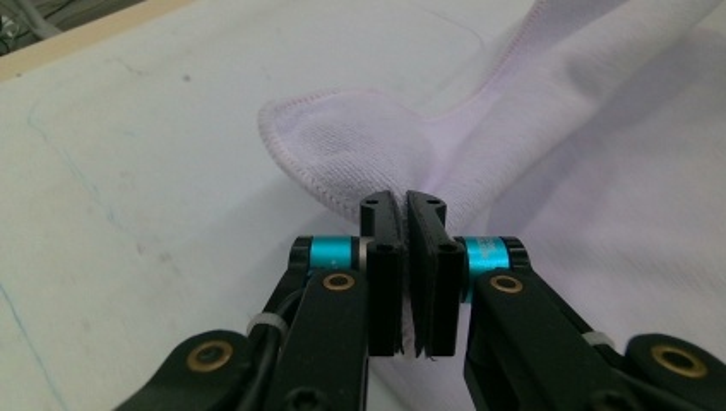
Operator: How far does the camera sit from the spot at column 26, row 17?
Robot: 138.9 cm
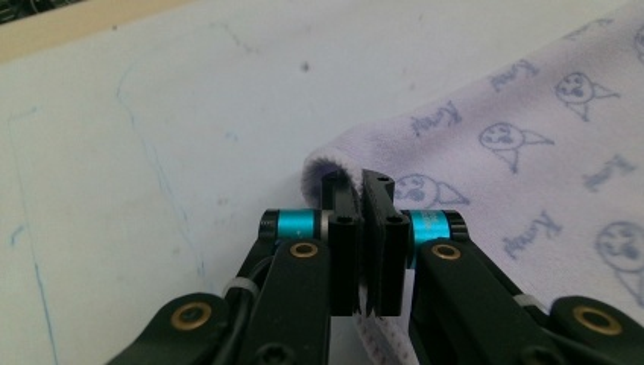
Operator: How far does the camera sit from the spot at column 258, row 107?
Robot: 16.8 cm
